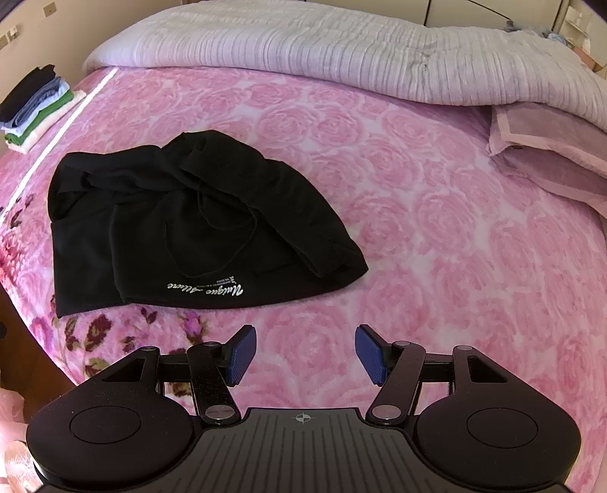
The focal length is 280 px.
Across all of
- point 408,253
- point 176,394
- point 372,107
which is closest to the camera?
point 176,394

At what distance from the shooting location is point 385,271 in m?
0.386

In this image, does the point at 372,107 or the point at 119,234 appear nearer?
the point at 119,234

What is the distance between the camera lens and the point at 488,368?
0.072 metres

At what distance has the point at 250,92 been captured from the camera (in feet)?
1.961

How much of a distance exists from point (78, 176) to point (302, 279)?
1.632ft

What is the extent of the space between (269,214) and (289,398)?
244mm

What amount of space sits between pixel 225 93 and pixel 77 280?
545 millimetres

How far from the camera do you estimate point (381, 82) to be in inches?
21.51

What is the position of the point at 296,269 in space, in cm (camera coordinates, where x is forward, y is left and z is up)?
(36.8, 0.8, -0.9)

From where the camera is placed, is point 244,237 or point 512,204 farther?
point 512,204

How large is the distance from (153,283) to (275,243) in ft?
0.598

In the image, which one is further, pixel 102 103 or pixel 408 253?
pixel 102 103

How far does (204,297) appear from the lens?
343 millimetres

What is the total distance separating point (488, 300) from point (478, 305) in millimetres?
24

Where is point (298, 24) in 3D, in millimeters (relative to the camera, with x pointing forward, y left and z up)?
(620, 13, 704)

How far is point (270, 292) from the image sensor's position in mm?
345

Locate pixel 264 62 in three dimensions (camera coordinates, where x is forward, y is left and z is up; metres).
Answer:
(0.606, 0.100, 0.526)

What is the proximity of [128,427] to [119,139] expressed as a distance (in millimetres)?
721

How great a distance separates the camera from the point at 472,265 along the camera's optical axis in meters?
0.390

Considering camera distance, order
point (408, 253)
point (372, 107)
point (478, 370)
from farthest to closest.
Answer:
point (372, 107), point (408, 253), point (478, 370)

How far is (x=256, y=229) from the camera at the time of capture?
1.308ft

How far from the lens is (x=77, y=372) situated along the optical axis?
296 mm
